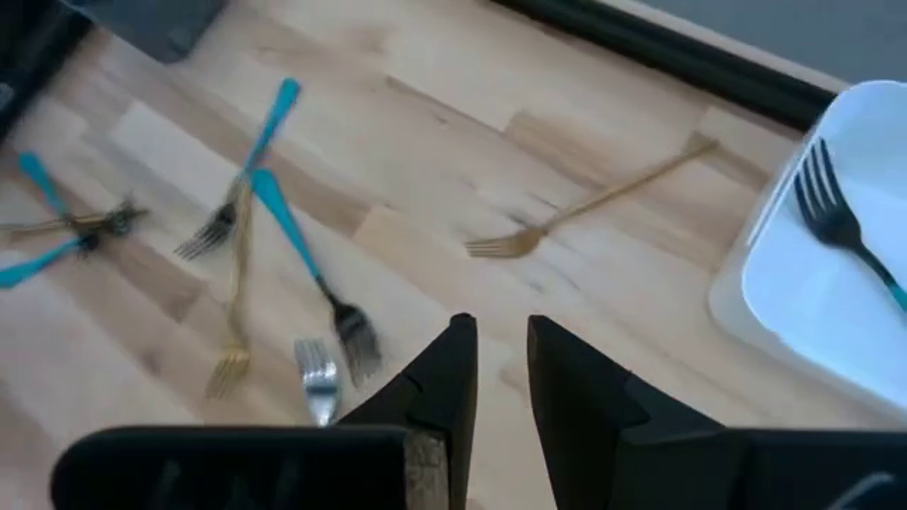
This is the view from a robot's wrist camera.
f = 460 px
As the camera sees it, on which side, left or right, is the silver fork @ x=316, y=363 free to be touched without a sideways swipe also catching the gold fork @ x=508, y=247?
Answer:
Left
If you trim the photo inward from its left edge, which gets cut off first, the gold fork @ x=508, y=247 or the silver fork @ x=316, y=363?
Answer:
The silver fork
